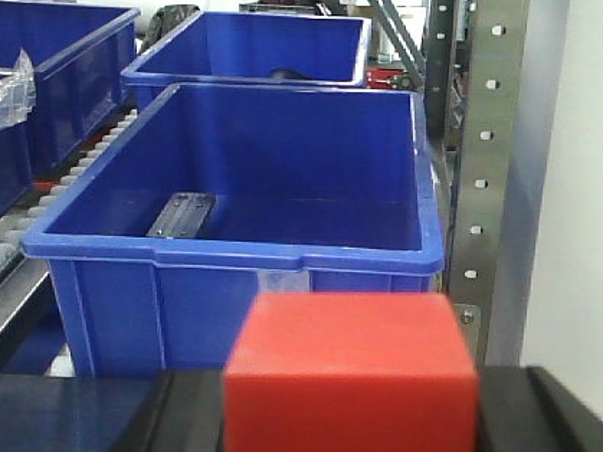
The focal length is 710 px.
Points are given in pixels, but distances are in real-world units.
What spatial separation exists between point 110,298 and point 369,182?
49.0 centimetres

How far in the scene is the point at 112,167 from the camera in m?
0.75

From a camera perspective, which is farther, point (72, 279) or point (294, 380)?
point (72, 279)

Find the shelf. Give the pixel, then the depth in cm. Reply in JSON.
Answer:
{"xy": [500, 118], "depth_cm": 67.0}

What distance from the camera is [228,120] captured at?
100.7 centimetres

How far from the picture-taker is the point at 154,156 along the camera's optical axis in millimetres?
891

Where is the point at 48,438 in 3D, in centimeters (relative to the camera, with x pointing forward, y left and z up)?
(56.8, 19.4, -16.4)

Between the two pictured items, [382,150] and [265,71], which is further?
[265,71]

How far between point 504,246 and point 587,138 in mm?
190

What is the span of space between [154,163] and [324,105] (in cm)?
24.6

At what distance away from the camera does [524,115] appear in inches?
31.99

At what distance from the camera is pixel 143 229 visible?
0.86m

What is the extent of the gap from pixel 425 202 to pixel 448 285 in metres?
0.13

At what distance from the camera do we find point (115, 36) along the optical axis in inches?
51.79

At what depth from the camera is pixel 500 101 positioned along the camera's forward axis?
665 mm

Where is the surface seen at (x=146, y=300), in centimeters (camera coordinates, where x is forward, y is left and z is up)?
(61.7, 13.1, -6.3)

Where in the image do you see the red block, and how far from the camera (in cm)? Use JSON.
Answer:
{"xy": [351, 422], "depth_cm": 8.6}

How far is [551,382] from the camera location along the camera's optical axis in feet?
0.33
